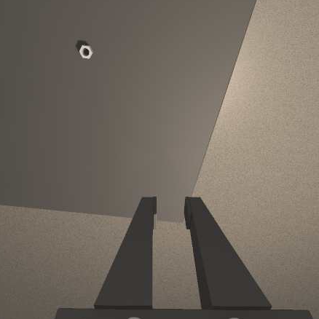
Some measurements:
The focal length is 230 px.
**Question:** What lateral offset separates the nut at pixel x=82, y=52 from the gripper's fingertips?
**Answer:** 9.3 cm left

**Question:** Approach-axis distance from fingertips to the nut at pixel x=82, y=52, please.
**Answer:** 19.5 cm

